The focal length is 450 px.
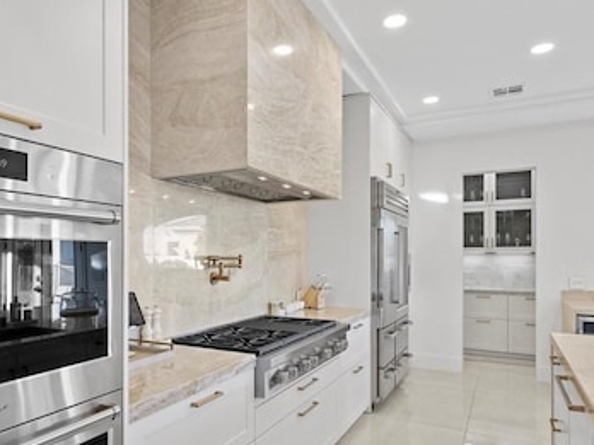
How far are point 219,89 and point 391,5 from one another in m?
1.35

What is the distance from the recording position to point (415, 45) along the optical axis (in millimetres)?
3341

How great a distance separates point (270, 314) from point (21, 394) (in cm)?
229

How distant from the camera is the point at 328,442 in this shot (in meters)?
2.78

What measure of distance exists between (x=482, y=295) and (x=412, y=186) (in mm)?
1737

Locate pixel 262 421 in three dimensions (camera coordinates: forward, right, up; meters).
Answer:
(1.99, -0.17, -0.92)

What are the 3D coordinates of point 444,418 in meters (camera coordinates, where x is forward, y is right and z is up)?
(3.63, 1.19, -1.61)

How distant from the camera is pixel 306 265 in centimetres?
404

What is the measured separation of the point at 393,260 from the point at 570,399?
7.97 ft

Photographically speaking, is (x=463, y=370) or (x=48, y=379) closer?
(x=48, y=379)

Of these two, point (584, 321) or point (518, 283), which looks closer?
point (584, 321)

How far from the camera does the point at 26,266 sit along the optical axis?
103 centimetres

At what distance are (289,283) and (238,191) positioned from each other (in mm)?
1156

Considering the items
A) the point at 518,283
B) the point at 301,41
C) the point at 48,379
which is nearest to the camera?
the point at 48,379

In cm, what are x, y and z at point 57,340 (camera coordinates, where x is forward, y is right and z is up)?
(108, -61, -30)

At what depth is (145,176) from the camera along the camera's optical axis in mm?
2226

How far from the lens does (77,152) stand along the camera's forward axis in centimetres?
114

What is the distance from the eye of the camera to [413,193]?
557 centimetres

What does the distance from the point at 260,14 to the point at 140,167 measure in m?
0.94

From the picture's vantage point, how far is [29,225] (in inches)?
40.1

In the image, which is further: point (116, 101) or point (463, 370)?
point (463, 370)

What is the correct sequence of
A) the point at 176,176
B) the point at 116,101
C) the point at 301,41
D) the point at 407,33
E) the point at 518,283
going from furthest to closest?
the point at 518,283
the point at 407,33
the point at 301,41
the point at 176,176
the point at 116,101

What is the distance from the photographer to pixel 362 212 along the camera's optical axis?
385cm
